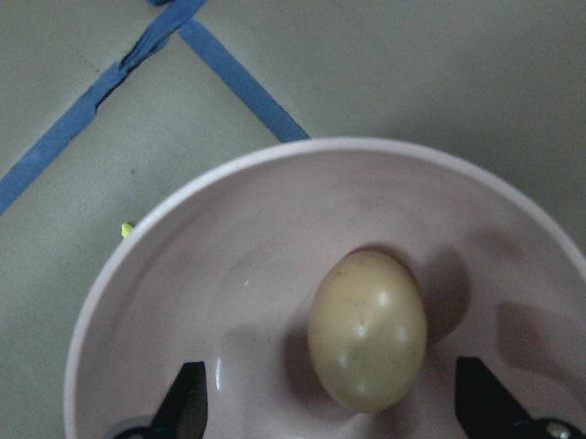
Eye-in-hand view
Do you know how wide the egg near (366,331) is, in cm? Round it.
roughly 4 cm
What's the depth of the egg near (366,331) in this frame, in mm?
It's roughly 141 mm from the lens.
